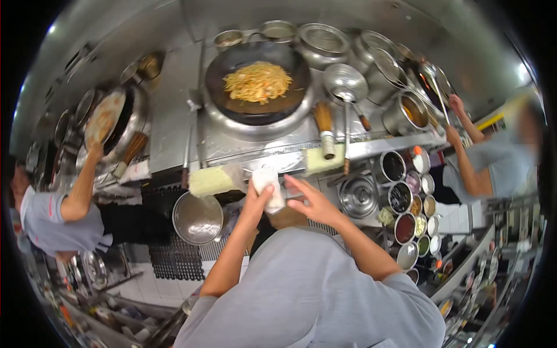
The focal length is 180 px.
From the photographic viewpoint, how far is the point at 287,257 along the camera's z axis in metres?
0.343

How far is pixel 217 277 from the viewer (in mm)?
373

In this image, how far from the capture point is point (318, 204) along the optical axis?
0.402 metres

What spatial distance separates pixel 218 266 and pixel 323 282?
10.65 inches

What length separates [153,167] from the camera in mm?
707

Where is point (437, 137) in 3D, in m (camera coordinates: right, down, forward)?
(1.060, -0.248, 0.835)

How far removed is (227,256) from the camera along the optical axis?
390 millimetres

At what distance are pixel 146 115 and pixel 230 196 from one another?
2.479 ft

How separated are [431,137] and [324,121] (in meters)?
0.791

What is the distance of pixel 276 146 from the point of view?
2.711ft

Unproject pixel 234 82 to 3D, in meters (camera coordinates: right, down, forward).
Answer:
(-0.204, -0.405, 0.691)

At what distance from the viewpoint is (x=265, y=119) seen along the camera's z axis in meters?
0.692

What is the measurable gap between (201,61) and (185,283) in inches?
74.67

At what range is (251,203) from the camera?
1.359ft

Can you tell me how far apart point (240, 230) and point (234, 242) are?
0.035m

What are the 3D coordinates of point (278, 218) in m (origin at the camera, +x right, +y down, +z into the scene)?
(-0.020, 0.368, 1.454)

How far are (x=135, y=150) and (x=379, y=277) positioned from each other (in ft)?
3.825

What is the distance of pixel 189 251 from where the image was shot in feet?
4.627
